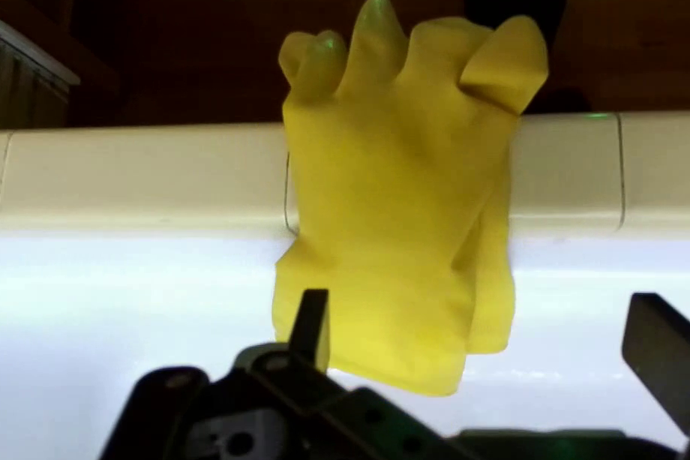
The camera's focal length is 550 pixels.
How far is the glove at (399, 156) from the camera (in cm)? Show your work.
Actual size: about 16.0 cm
Opposite edges: (368, 377), (418, 25)
Size in pixels = sqrt((418 - 368)^2 + (377 - 25)^2) = 356 px
Distance = focal length * actual size / size in pixels = 550 * 16.0 / 356 = 24.7 cm
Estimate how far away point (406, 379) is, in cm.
25.7
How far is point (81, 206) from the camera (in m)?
0.279
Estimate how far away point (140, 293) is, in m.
0.351
